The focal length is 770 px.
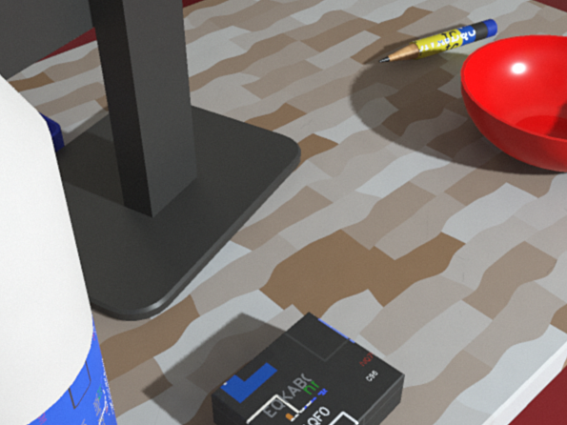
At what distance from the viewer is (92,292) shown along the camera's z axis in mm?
484

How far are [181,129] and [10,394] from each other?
0.326m

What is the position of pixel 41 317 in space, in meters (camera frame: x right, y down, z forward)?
(-0.071, 0.031, 0.226)

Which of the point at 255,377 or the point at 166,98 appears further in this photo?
the point at 166,98

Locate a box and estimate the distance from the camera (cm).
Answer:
[309,387], 40.8 cm

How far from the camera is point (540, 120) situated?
0.647 metres

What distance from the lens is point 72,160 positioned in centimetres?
59.1

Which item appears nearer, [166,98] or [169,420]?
[169,420]

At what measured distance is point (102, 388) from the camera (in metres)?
0.282

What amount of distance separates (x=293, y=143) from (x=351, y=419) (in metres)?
0.271

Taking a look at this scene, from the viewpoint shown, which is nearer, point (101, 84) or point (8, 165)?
point (8, 165)

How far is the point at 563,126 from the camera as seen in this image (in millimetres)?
640

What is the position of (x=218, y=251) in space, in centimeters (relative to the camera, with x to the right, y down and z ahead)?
(-4.4, 2.6, 52.4)

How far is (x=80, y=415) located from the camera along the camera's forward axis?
0.263m

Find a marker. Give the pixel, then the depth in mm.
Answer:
(445, 41), 733 mm

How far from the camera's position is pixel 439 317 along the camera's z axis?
0.482 m

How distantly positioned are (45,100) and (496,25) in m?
0.437

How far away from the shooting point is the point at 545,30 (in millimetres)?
783

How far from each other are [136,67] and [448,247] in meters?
0.241
